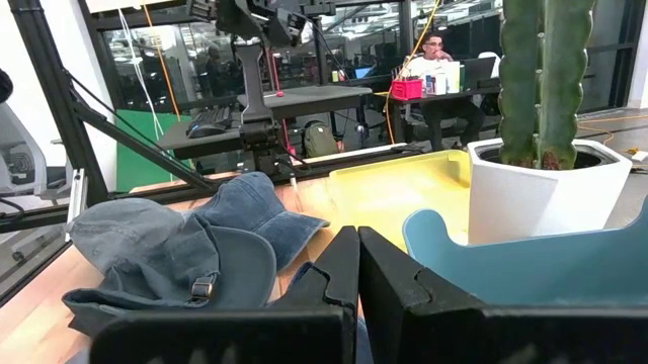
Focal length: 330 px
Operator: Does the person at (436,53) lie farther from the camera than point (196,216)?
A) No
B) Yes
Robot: B)
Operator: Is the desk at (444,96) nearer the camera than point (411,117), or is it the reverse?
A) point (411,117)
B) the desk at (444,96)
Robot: B)
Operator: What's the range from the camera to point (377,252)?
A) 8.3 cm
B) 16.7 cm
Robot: A)
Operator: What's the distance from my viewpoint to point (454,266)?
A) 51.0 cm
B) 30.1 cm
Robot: B)
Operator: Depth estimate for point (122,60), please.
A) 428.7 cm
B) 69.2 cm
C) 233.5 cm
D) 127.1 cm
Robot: A)
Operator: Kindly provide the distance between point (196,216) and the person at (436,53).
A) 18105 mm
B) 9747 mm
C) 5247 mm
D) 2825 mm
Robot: D)
